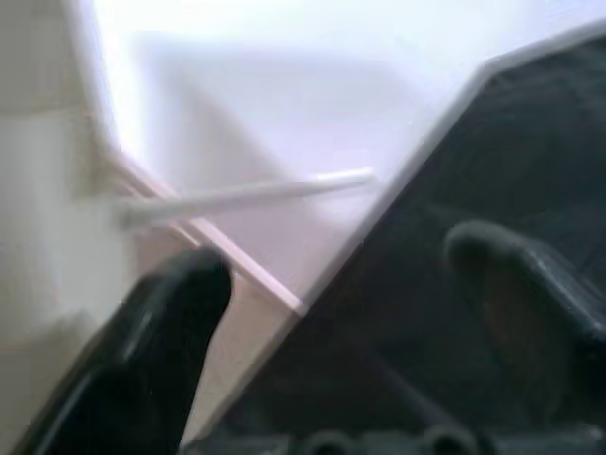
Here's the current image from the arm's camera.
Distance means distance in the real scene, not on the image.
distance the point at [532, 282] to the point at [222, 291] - 2.6 inches
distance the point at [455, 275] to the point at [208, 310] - 2.4 inches
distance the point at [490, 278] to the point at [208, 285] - 2.4 inches
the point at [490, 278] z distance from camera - 3.3 inches
